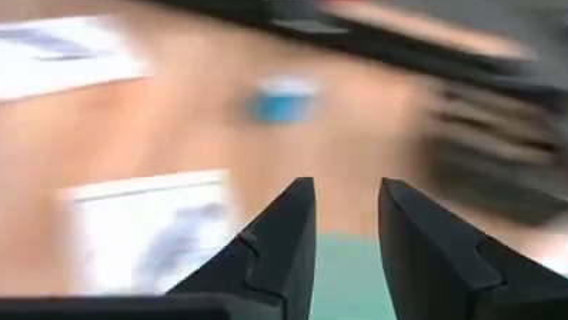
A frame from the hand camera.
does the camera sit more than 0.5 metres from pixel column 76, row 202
No.
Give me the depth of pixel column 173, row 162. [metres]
0.348 metres.
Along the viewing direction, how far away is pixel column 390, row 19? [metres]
0.646 metres.
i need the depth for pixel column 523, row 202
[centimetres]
37.5 centimetres.
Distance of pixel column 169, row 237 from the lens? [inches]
11.4 inches.
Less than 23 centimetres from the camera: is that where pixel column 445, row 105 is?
No.
